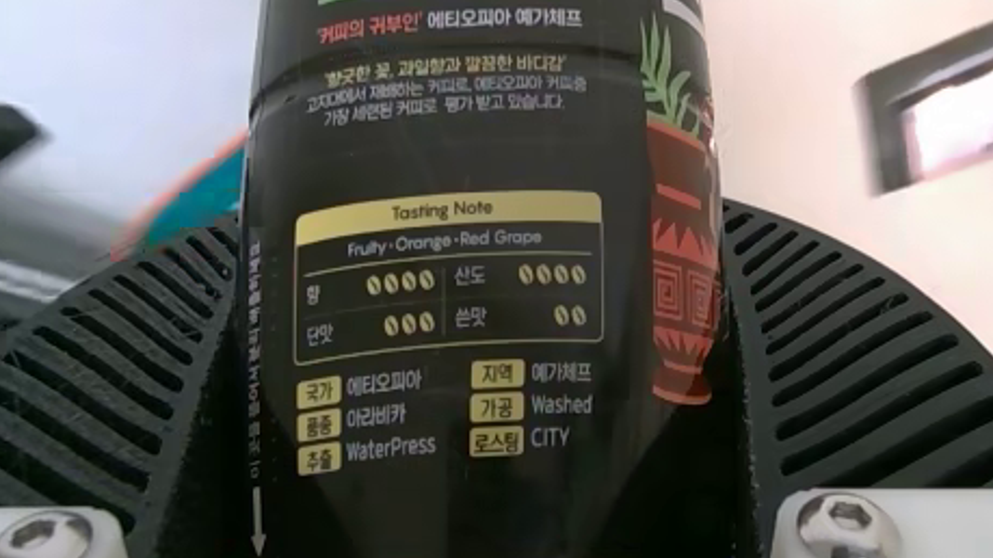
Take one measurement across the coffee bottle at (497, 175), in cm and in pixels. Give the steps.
Actual span ~ 5.4 cm
Edge pixels: (247, 175), (717, 175)
Span in the image = 717 - 247 = 470 px
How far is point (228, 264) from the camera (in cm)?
10.3
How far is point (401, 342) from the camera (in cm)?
8.4
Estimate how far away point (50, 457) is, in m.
0.075
